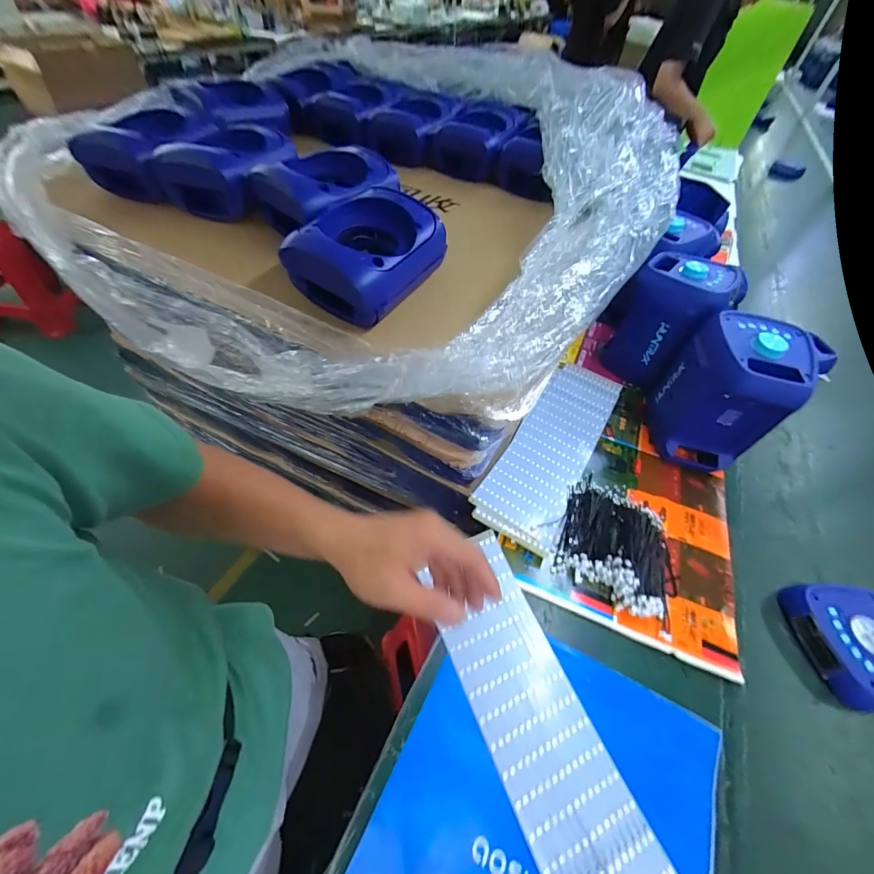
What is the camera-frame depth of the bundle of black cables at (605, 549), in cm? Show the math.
Opposite edges: (561, 522), (674, 579)
Real size across the view: about 20.4 cm
Size in the image = sqrt((674 - 561)^2 + (579 - 522)^2) = 127 px
Focal length: about 390 px
Depth = focal length * real size / size in the image = 390 * 20.4 / 127 = 62.6 cm
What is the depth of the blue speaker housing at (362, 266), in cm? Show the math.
Opposite edges: (309, 300), (419, 201)
Real size across the view: about 23.2 cm
Size in the image = sqrt((419 - 309)^2 + (300 - 201)^2) = 148 px
Depth = focal length * real size / size in the image = 390 * 23.2 / 148 = 61.1 cm
